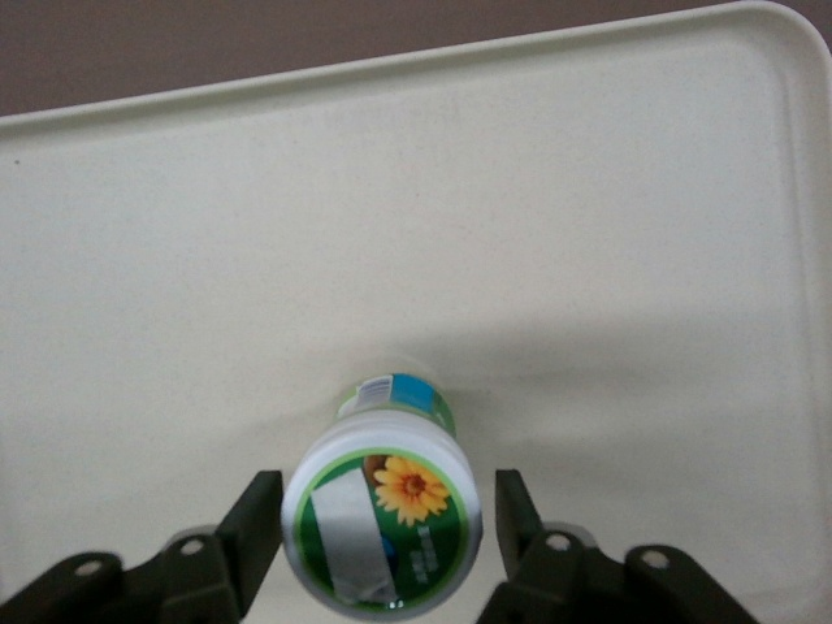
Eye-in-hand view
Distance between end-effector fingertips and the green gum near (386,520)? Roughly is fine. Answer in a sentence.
The gap between the jaw tips and the green gum near (386,520) is about 2 centimeters.
